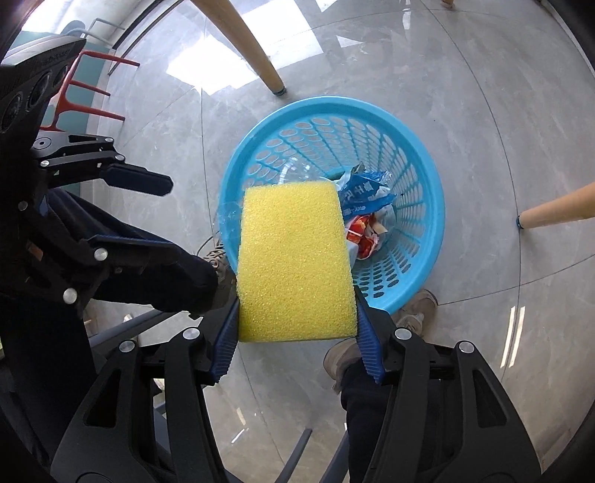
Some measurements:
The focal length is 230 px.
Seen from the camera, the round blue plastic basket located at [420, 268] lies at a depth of 7.4 inches.
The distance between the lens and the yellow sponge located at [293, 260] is 4.2 inches.
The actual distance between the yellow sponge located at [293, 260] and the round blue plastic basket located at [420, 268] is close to 5.6 inches.
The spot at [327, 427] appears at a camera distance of 20.2 inches.
